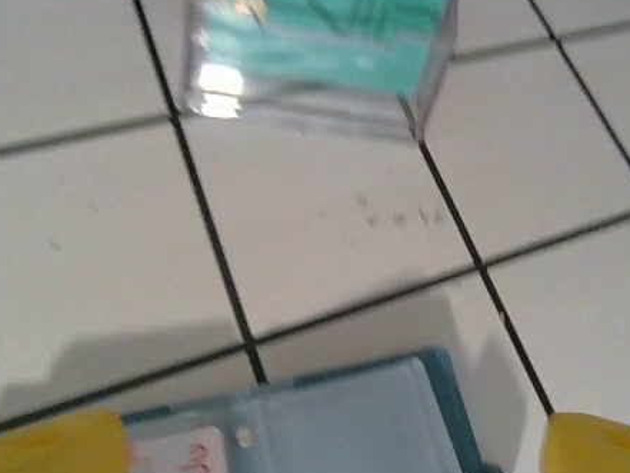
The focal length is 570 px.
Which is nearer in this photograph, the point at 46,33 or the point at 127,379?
the point at 127,379

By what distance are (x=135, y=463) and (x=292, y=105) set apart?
0.151 metres

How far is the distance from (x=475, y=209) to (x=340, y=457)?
117mm

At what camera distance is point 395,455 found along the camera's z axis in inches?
7.69

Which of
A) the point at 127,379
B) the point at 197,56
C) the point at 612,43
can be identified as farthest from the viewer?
the point at 612,43

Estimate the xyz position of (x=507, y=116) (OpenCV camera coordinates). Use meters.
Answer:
(0.092, -0.057, 0.266)

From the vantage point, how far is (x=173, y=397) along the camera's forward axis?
194 millimetres

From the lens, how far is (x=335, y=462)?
19.2 cm

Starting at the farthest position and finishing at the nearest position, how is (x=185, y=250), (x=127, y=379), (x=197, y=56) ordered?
1. (x=197, y=56)
2. (x=185, y=250)
3. (x=127, y=379)

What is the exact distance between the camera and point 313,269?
22.0 centimetres

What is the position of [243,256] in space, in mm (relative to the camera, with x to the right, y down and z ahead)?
(-27, 8, 217)

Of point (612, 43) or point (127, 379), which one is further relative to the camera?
point (612, 43)

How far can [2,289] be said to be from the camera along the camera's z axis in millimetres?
197

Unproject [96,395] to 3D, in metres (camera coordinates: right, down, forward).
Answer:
(-0.073, 0.053, 0.190)

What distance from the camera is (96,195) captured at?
8.52 inches

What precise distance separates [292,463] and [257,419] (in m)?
0.019

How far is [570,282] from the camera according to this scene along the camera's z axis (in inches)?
9.35

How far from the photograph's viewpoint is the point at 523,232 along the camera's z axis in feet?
0.796

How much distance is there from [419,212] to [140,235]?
11.3 centimetres

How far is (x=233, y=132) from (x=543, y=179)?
14.1cm

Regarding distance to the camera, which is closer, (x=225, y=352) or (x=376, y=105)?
(x=225, y=352)

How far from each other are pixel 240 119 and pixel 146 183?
48 millimetres

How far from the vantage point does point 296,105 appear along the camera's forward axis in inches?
9.60
